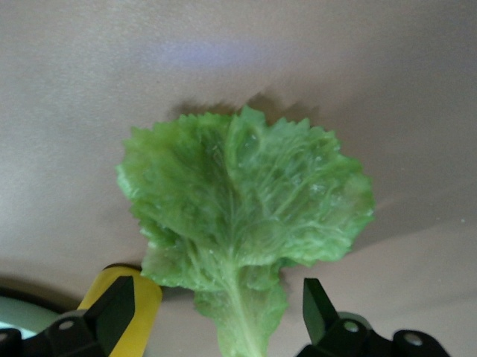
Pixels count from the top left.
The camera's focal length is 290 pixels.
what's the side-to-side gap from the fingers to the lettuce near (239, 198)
right by 0.010 m
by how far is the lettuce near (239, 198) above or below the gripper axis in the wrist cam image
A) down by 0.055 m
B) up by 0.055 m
B
